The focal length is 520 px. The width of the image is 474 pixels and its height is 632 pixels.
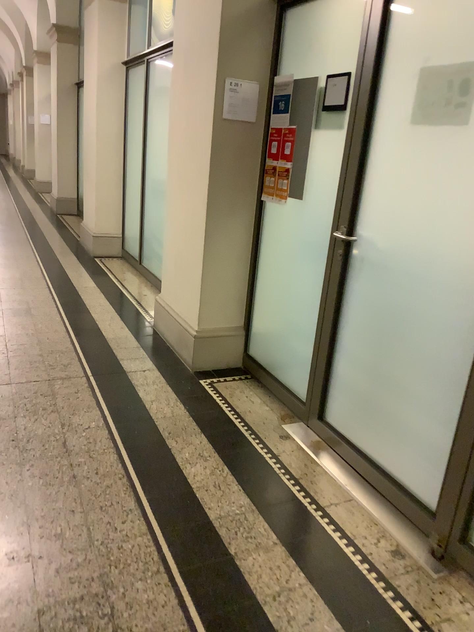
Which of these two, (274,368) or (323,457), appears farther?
(274,368)

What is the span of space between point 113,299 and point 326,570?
3.35 m

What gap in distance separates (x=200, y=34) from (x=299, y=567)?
2.80 metres

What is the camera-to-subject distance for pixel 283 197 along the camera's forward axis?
2961 mm

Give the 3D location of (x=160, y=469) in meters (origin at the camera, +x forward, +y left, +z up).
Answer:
(2.27, 0.33, -0.70)

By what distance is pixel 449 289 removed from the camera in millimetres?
1927

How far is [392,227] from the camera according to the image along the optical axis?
2.18 meters

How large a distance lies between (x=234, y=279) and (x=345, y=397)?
114 cm

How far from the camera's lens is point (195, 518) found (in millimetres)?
1996

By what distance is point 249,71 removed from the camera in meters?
2.93

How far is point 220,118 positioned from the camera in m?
2.99

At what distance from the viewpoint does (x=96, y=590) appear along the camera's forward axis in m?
1.64

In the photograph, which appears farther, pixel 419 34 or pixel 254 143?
pixel 254 143

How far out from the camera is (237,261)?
3.29 metres

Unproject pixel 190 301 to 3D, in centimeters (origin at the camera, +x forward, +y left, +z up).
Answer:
(338, 30, 5)

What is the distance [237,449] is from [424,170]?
1480mm

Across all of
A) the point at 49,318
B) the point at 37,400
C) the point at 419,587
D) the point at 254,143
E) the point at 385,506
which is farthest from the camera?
the point at 49,318

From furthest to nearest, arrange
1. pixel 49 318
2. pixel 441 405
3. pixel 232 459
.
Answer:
pixel 49 318
pixel 232 459
pixel 441 405

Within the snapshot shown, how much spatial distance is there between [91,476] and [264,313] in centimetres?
152

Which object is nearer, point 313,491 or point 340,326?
point 313,491

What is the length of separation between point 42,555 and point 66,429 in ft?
2.68

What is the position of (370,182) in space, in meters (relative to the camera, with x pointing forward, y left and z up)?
(2.30, -0.59, 0.56)

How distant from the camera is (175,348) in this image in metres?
3.54
